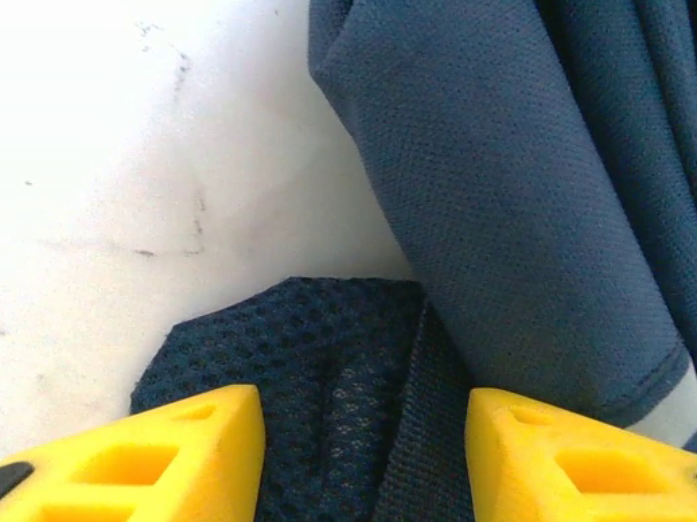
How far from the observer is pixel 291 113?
110 mm

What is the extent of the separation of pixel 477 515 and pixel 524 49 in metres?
0.07

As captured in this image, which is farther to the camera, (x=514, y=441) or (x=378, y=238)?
(x=378, y=238)

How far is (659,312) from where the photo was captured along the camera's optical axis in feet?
0.27

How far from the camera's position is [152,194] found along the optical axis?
0.314ft

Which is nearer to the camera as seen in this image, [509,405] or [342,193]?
[509,405]

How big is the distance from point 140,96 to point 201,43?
0.02 metres

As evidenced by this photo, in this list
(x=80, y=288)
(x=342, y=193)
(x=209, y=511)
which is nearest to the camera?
(x=209, y=511)

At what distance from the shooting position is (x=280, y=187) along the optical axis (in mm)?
110

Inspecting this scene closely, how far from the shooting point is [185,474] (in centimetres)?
6.4

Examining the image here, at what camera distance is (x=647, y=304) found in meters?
0.08

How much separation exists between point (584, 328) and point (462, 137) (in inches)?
1.30

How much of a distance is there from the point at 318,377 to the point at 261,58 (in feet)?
0.21

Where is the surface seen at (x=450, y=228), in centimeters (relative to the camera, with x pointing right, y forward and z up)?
(1.5, 7.7, 0.5)

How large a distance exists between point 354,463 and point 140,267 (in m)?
0.05

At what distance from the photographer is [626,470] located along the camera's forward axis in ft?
0.22

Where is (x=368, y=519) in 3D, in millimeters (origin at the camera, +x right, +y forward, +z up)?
(3, 93, -46)

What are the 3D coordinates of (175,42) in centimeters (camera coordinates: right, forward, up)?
(-3.2, 9.6, 4.0)

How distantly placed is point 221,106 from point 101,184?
0.088 ft

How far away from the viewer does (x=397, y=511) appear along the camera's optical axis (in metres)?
0.09

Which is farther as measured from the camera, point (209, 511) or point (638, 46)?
point (638, 46)

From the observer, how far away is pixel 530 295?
0.252 feet

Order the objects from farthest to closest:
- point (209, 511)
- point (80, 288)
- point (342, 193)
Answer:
point (342, 193), point (80, 288), point (209, 511)
